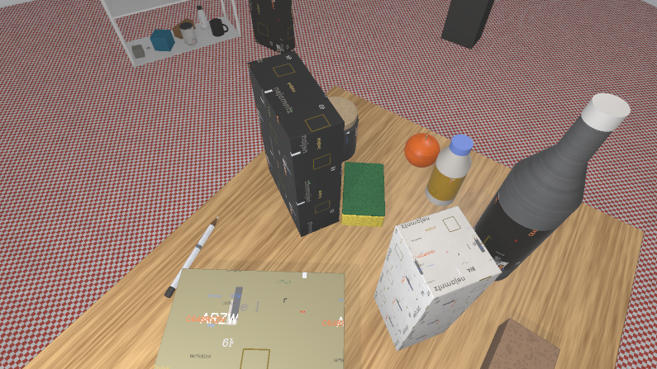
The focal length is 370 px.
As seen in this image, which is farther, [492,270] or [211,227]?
[211,227]

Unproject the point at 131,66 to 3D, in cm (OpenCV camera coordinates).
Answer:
(-111.3, -67.0, 210.1)

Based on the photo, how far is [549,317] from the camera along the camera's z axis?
49.9 centimetres

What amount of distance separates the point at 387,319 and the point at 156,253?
0.34 m

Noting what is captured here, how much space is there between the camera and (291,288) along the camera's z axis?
0.46 metres

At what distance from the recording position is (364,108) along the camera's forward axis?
2.418 ft

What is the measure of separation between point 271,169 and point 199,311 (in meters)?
0.25

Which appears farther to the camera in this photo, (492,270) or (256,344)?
(256,344)

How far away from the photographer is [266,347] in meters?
0.42

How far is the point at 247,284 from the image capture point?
46.5cm

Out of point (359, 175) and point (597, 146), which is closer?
point (597, 146)

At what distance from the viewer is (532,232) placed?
41.2 cm

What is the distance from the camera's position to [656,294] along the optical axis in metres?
1.34

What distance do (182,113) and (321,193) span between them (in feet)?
5.28

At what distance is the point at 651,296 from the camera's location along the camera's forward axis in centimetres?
133.8

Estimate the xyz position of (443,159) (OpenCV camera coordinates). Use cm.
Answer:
(16.8, -3.6, 53.5)

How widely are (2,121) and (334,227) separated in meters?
2.08
